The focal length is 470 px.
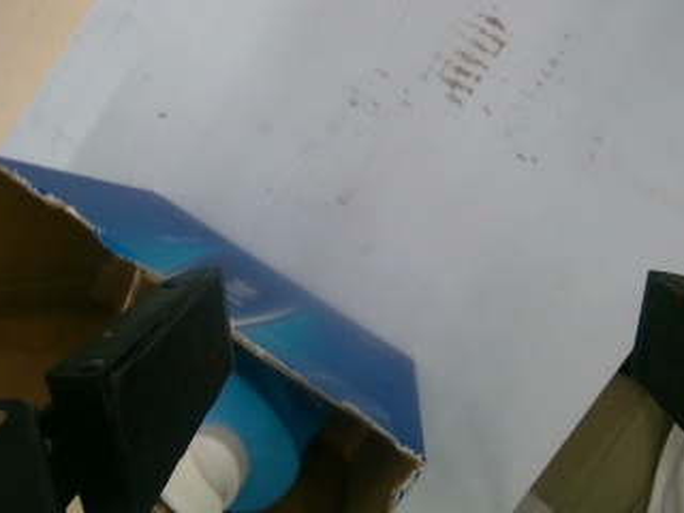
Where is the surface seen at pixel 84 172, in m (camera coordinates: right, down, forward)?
(-0.204, -0.067, 0.389)

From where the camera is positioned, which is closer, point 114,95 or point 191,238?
point 191,238

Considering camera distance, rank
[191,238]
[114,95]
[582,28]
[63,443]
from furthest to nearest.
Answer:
[114,95]
[582,28]
[191,238]
[63,443]

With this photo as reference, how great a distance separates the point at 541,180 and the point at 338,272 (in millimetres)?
175

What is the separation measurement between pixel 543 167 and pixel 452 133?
0.251 ft

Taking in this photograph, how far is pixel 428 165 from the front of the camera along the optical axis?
1.179 feet

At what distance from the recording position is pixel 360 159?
36.5cm

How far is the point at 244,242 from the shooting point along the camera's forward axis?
0.377m

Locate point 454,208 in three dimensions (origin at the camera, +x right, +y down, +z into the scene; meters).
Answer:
(0.089, -0.038, 0.358)

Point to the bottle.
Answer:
(255, 428)

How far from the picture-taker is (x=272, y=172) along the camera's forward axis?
1.225 ft

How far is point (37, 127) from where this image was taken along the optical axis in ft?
1.290

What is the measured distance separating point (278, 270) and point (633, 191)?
0.934 feet

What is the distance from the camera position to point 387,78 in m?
0.360

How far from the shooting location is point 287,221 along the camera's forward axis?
0.373m

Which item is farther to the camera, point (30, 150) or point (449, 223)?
point (30, 150)

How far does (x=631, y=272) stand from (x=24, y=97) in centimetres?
50.0

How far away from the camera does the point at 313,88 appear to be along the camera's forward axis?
36.7cm
